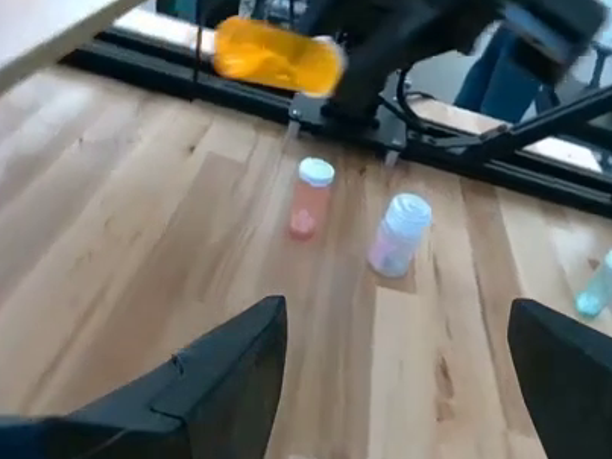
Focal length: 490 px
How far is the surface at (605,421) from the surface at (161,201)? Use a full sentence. The direct distance between the surface at (605,421) and the surface at (161,201) works out to 0.365 m.
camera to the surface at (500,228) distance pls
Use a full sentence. Seen from the camera, the surface at (500,228) lies at a depth of 0.471 m.
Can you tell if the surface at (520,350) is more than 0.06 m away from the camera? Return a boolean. True
